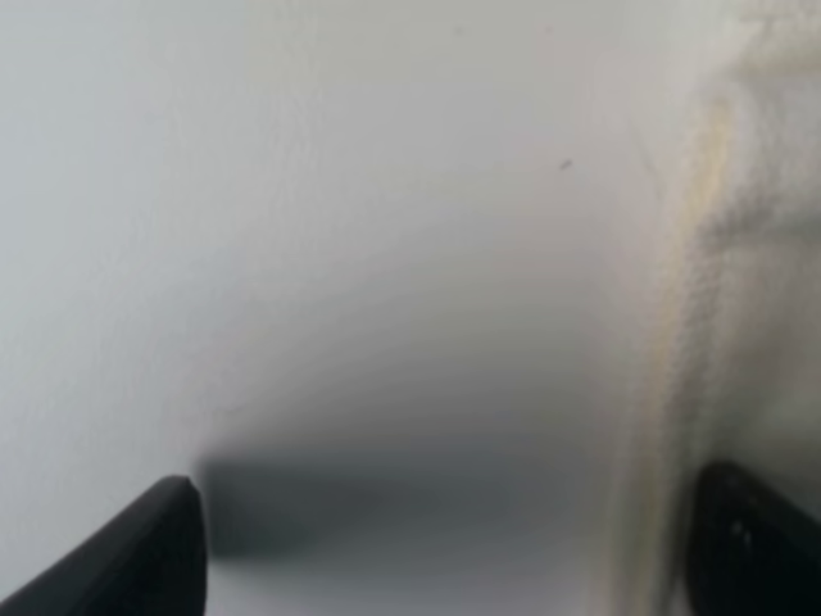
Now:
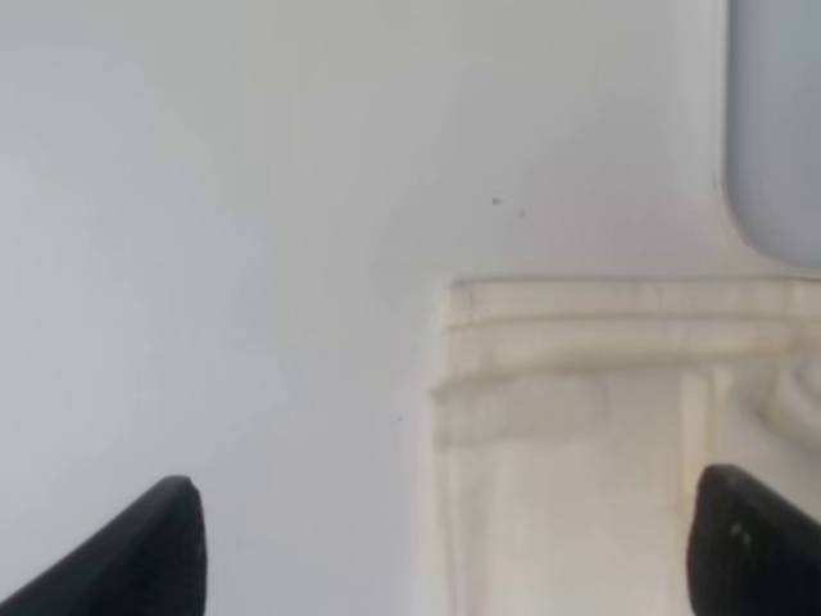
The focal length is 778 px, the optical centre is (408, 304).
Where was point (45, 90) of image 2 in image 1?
out of view
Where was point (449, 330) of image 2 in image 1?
out of view
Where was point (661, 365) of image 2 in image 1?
out of view
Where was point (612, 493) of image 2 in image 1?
out of view
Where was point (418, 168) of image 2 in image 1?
out of view
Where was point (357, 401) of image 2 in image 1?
[493, 126]
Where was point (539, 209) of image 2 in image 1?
out of view
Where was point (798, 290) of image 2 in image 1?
out of view
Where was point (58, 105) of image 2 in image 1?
out of view
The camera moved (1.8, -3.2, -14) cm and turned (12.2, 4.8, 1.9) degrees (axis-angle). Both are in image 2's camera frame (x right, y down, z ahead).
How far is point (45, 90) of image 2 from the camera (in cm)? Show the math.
Same point in image 1: out of view, so can't triangulate
Depth ≈ 23.1 cm
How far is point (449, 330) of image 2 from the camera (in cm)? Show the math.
Same point in image 1: out of view, so can't triangulate
Depth ≈ 24.7 cm
